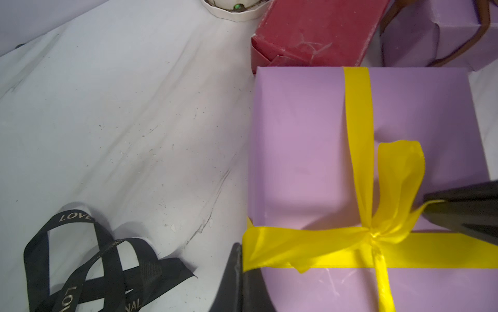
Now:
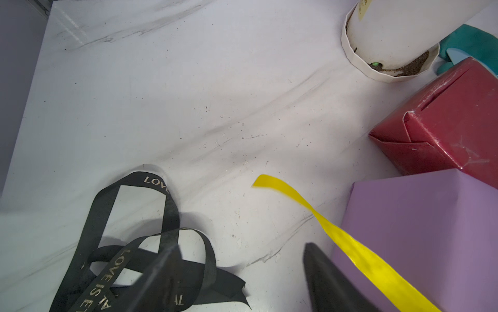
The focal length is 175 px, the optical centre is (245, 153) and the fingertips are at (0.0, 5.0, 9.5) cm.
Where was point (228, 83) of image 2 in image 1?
[112, 94]
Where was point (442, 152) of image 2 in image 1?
[292, 57]
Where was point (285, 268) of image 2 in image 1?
[221, 227]
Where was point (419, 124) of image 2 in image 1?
[264, 42]
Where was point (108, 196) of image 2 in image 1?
[37, 249]
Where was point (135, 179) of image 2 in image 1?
[52, 222]
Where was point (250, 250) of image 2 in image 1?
[185, 229]
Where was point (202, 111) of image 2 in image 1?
[98, 131]
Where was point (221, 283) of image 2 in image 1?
[166, 271]
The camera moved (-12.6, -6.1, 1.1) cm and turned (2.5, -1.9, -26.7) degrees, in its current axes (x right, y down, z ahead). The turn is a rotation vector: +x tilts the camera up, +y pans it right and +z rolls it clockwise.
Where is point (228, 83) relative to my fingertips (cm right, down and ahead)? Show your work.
Match in image 1: (112, 94)
Lens distortion: small
With the camera's turn undone = (112, 94) rotated by (-2.5, 1.9, 26.7) degrees = (160, 54)
Parallax in x = 160 - 228 = -68 px
Pixels from centre = 160 - 245 = -85 px
Depth = (focal length * move right - pixels from centre * move ahead) / parallax = (175 * (-12.6) - (-85) * 1.1) / (-68) = (-2205 - (-93.5)) / (-68) = -2111.5 / (-68) = 31.1 cm
Right of the camera ≈ -3.0 cm
Down from the camera ≈ -11.6 cm
Offset = (right, down, depth) - fingertips = (-3.0, -11.6, 31.1) - (0.0, 5.0, 9.5) = (-3.0, -16.6, 21.6) cm
Would closing now pinch that exact spot? no
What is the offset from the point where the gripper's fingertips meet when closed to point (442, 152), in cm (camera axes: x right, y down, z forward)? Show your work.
Match in image 1: (292, 57)
Lens distortion: small
With the camera's turn undone = (292, 57) rotated by (-2.5, 1.9, 26.7) degrees = (333, 97)
Parallax in x = 333 - 442 = -109 px
Pixels from centre = 333 - 245 = 88 px
Depth = (focal length * move right - pixels from centre * move ahead) / parallax = (175 * (-12.6) - 88 * 1.1) / (-109) = (-2205 - 96.8) / (-109) = -2301.8 / (-109) = 21.1 cm
Right of the camera ≈ 24.0 cm
Down from the camera ≈ -0.1 cm
Offset = (right, down, depth) - fingertips = (24.0, -0.1, 21.1) - (0.0, 5.0, 9.5) = (24.0, -5.1, 11.6) cm
Would closing now pinch that exact spot? no
